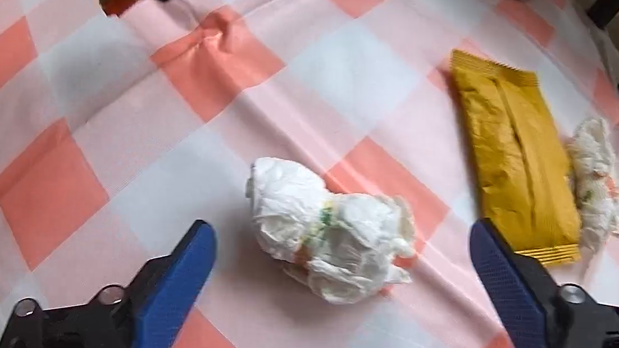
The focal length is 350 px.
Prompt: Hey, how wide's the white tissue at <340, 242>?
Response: 5.1 centimetres

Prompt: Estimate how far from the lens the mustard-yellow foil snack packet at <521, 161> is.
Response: 16.7 centimetres

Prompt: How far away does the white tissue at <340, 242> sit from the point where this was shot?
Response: 11.5 centimetres

